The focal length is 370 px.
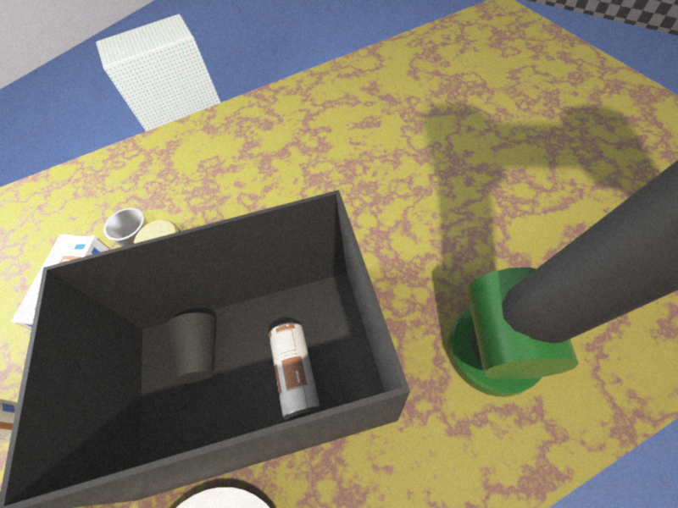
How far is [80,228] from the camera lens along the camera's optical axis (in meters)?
0.77

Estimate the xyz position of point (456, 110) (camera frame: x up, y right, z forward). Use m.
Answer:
(0.336, 0.274, 0.860)

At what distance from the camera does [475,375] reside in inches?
20.54

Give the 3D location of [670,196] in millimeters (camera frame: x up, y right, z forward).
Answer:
(40, 231, 256)

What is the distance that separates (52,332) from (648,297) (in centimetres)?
61.0

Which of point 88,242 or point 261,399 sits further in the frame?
point 88,242

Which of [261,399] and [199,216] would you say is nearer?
[261,399]

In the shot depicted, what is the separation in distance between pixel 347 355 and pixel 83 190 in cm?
70.9

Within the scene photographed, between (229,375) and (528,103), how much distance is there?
859 mm

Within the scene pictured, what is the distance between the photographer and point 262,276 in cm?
59.6

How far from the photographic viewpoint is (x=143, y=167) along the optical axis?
2.794ft

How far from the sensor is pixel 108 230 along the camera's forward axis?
646mm

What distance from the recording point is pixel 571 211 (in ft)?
2.26

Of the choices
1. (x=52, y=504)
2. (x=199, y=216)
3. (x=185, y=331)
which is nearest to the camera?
(x=52, y=504)

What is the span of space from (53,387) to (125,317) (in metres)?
0.18

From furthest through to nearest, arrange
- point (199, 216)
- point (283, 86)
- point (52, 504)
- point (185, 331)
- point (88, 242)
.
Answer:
point (283, 86) → point (199, 216) → point (88, 242) → point (185, 331) → point (52, 504)

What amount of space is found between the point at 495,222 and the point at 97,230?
80.1 centimetres

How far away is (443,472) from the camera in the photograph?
1.623 feet

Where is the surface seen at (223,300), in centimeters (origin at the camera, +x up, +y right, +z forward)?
(-8.0, -19.8, 62.9)

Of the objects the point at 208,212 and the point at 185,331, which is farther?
the point at 208,212

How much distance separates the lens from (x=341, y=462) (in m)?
0.51

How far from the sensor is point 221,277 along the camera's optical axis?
56.7cm

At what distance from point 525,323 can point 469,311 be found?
0.543 ft
